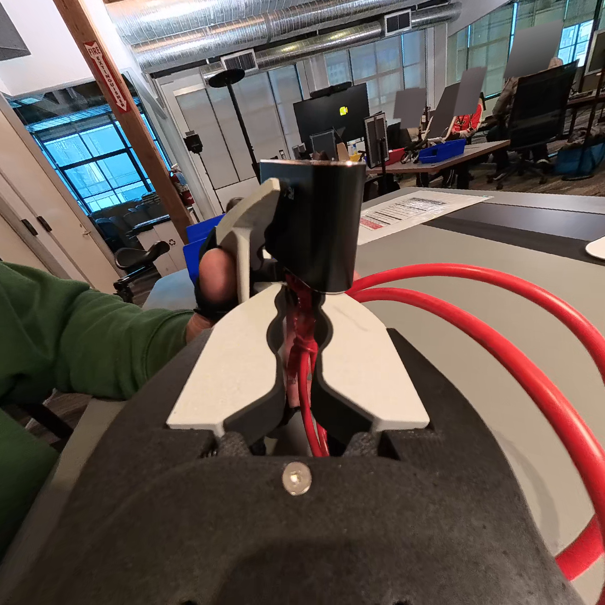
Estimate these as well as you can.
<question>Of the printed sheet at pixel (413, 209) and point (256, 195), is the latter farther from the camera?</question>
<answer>no</answer>
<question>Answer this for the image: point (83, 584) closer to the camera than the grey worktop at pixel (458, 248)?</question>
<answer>yes</answer>
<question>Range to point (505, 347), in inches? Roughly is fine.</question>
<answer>3 inches or so.</answer>
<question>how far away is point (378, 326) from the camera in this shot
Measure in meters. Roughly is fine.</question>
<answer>Somewhere near 0.10 meters.</answer>
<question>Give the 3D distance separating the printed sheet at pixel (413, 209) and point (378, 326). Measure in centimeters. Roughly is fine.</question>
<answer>My estimate is 56 centimeters.</answer>
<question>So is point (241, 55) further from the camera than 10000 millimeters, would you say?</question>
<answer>no</answer>
